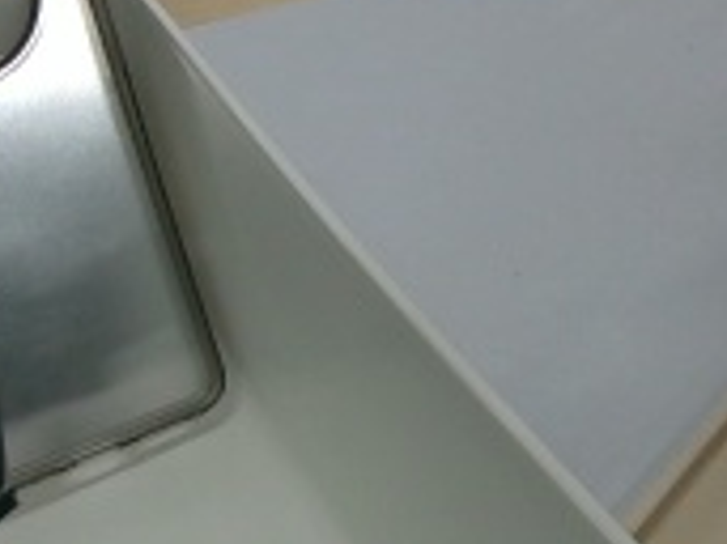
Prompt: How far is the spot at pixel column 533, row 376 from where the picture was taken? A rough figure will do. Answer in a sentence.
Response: The depth is 11 inches.

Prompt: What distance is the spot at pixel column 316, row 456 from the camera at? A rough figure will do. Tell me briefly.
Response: Around 9 inches.

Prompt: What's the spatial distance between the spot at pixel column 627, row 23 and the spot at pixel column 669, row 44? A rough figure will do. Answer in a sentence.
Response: The distance is about 1 inch.

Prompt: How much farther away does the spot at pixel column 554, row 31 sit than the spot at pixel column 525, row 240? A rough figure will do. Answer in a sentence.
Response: The spot at pixel column 554, row 31 sits 4 inches further back.

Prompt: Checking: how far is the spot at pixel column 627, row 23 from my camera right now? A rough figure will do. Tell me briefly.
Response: Approximately 18 inches.

